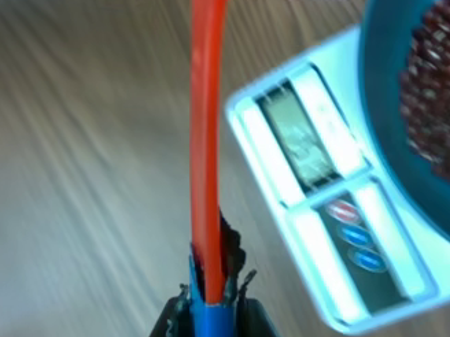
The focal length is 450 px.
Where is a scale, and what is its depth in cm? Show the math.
Location: (384, 270)
Endpoints: (280, 69), (421, 312)
Apparent size = √((421 − 280)² + (312 − 69)²) = 281 px
Physical size ≈ 15.4 cm
Distance = focal length × physical size / apparent size = 450 × 15.4 / 281 = 24.7 cm
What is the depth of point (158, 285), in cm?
29.9
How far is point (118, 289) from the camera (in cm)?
30.8
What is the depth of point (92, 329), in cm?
31.2
